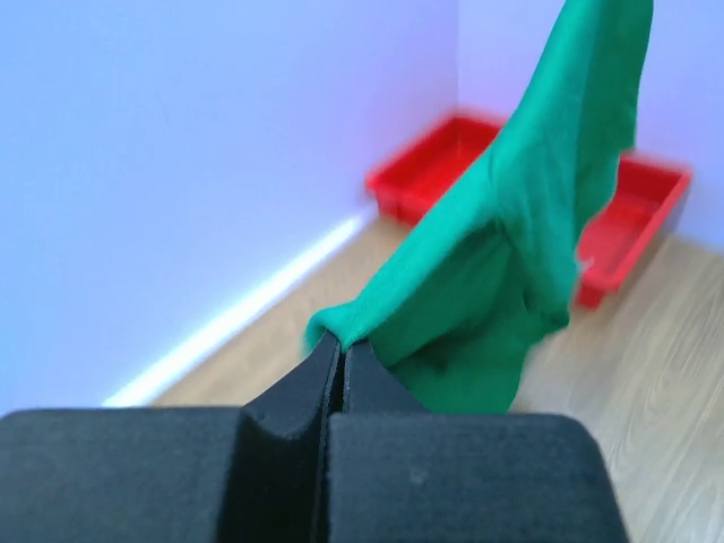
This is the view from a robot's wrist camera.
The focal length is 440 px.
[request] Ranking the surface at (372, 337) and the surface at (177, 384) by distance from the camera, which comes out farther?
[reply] The surface at (177, 384)
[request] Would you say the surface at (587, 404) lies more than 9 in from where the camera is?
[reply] Yep
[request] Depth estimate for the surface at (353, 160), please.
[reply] Roughly 29.9 in
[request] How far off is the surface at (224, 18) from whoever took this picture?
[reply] Roughly 19.9 in
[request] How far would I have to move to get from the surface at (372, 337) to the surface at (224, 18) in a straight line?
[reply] Roughly 20.3 in
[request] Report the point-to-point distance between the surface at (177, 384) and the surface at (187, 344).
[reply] Roughly 2.6 in
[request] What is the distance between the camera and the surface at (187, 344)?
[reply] Roughly 26.5 in
